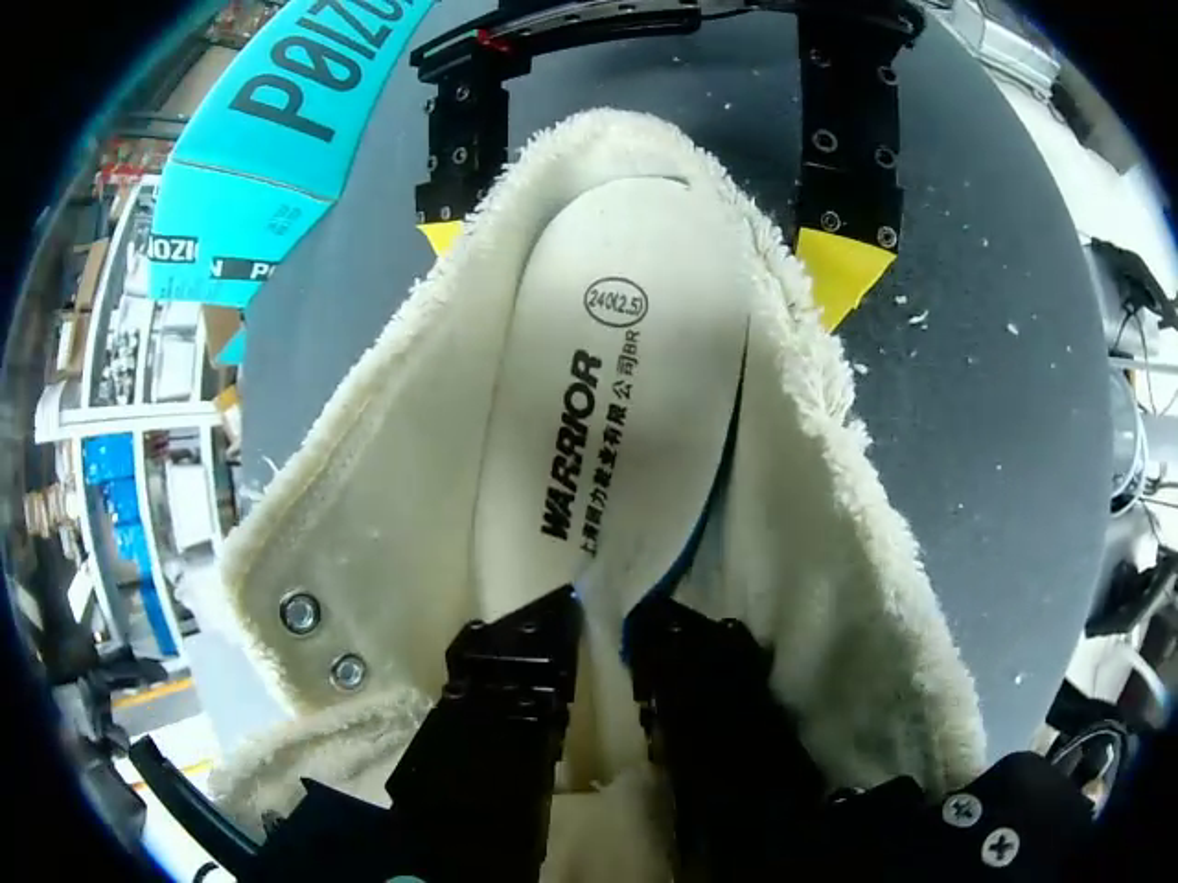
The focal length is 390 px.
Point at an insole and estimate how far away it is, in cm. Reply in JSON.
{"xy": [623, 354], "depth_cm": 8.5}
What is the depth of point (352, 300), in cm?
17.9
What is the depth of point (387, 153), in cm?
16.8
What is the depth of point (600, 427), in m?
0.089
